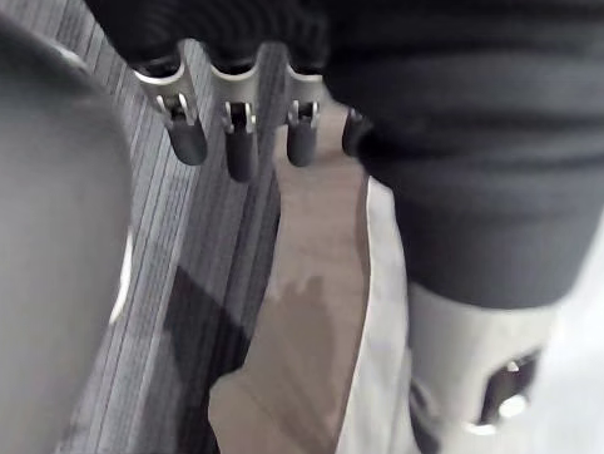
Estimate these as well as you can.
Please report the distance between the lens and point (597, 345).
Roughly 0.144 meters.
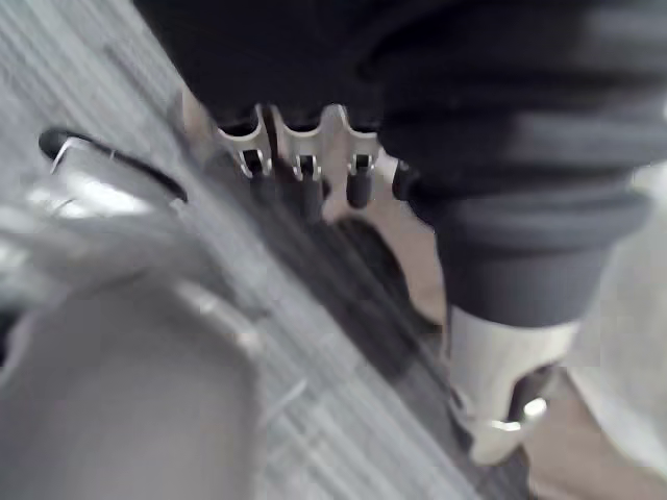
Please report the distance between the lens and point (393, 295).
Roughly 0.682 meters.
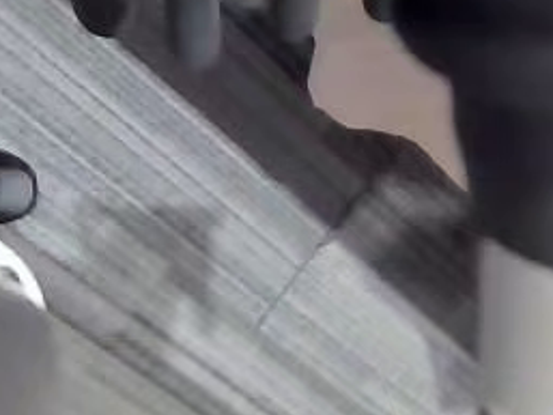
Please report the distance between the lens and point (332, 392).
Roughly 0.704 meters.
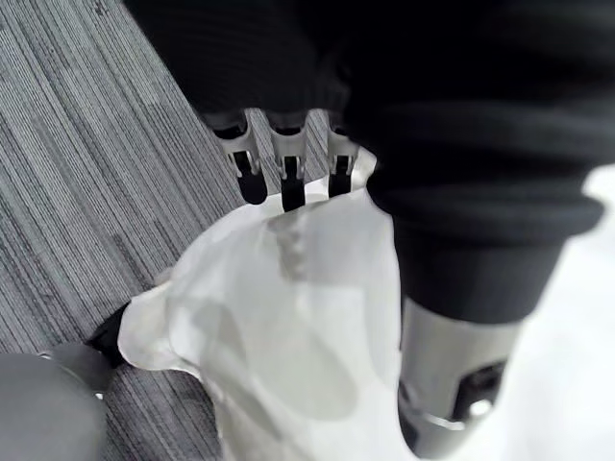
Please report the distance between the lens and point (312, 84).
Roughly 0.074 meters.
